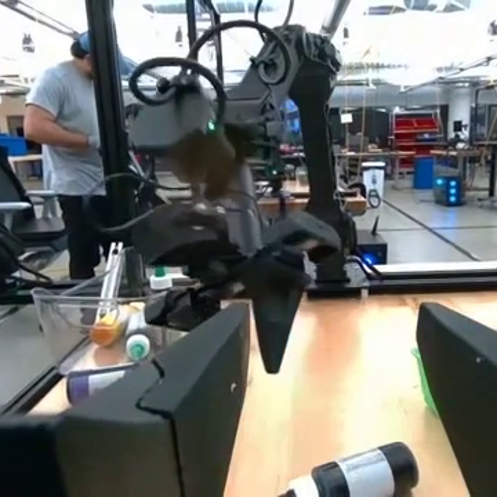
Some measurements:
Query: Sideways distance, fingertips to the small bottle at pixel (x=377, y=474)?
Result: 48 mm to the right, more or less.
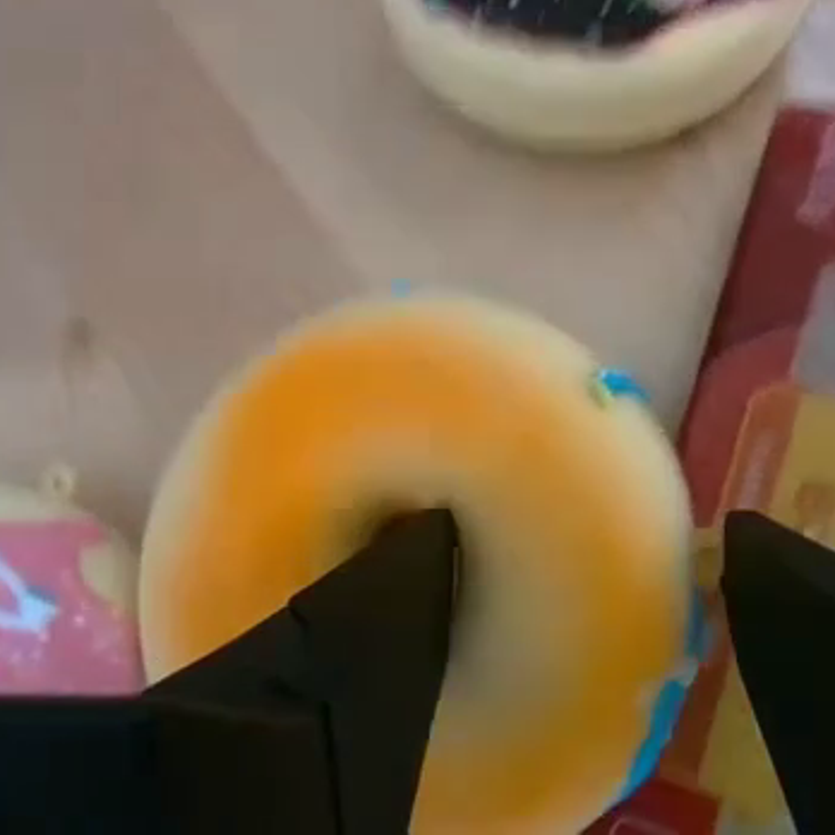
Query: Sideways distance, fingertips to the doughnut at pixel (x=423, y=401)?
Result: 22 mm to the left, more or less.
